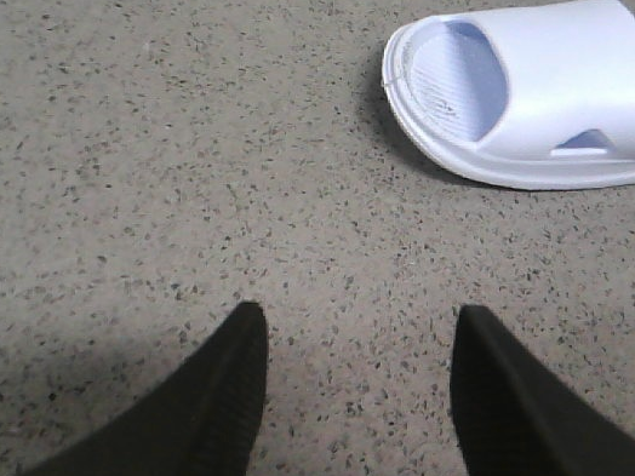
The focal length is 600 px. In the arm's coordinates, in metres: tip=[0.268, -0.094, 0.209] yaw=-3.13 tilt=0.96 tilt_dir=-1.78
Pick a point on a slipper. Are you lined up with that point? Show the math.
Slipper: pixel (556, 96)
Spot straight below the gripper: (261, 430)
Error right in the image ≈ 0.102 m
Error up in the image ≈ 0.133 m
Image right, in the arm's axes = (cos(yaw), sin(yaw)) = (cos(-3.13), sin(-3.13)) = (-1.000, -0.012)
Image up, in the arm's axes = (-sin(yaw), cos(yaw)) = (0.012, -1.000)
Move = error right × image right + error up × image up = 0.102 × (-1.000, -0.012) + 0.133 × (0.012, -1.000) = (-0.100, -0.134) m
New position = tip + move = (0.268, -0.094) + (-0.100, -0.134) = (0.168, -0.228) m
Length of the move = √((-0.100)² + (-0.134)²) = 0.167 m
Lined up (within 0.02 m)? 0.167 ≥ 0.02, so no
